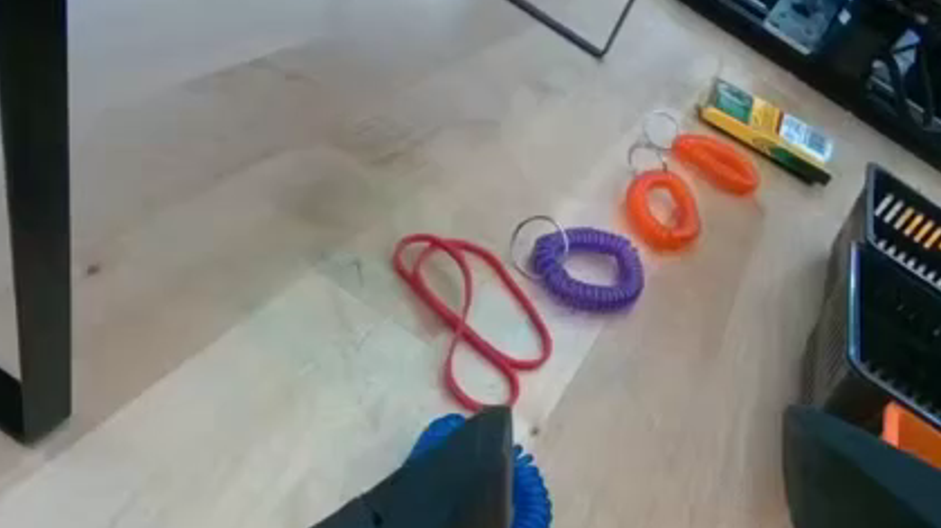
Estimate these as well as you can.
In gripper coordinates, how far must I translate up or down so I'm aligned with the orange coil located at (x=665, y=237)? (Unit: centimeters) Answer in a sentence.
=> The up/down offset of the orange coil located at (x=665, y=237) from the tool axis, in the gripper's own frame, is 3.3 centimeters down.
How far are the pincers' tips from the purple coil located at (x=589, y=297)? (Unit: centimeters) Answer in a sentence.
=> The purple coil located at (x=589, y=297) sits 18.4 centimeters from the gripper's fingertips.
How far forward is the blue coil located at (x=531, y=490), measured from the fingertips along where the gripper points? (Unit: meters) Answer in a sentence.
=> The blue coil located at (x=531, y=490) lies ahead of the gripper tips, along the gripper axis, by 0.085 meters.
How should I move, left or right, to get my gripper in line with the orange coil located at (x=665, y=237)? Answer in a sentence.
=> Horizontally, the orange coil located at (x=665, y=237) is offset from the gripper to the right.
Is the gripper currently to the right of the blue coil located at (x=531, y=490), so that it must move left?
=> yes
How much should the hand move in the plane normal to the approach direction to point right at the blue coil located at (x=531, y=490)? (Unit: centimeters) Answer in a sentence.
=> The alignment correction needed for the blue coil located at (x=531, y=490) in the end effector's frame is 2.4 centimeters to the left and 6.9 centimeters down.
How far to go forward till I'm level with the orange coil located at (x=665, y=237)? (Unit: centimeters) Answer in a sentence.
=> Along where the gripper points, the separation between its tips and the orange coil located at (x=665, y=237) is 24.1 centimeters.
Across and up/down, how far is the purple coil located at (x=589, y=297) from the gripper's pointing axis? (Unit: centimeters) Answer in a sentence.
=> The in-plane displacement from the gripper axis to the purple coil located at (x=589, y=297) amounts to 0.7 centimeters to the left and 4.2 centimeters down.
